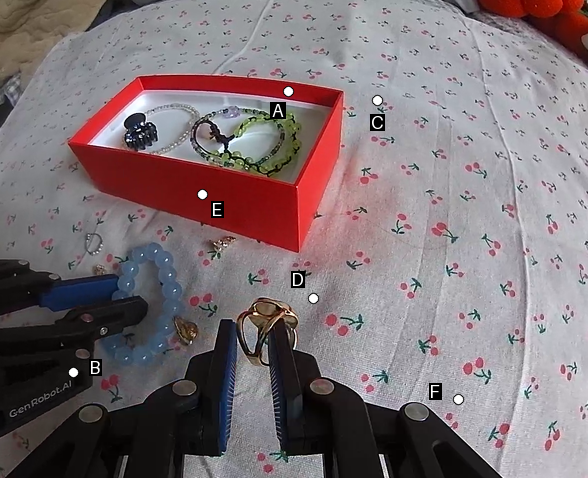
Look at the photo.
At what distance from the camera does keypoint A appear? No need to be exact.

0.19 m

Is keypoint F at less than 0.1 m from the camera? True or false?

False

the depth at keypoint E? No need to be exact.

0.16 m

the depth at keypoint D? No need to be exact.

0.16 m

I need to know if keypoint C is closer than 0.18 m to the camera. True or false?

False

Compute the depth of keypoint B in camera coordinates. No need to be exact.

0.09 m

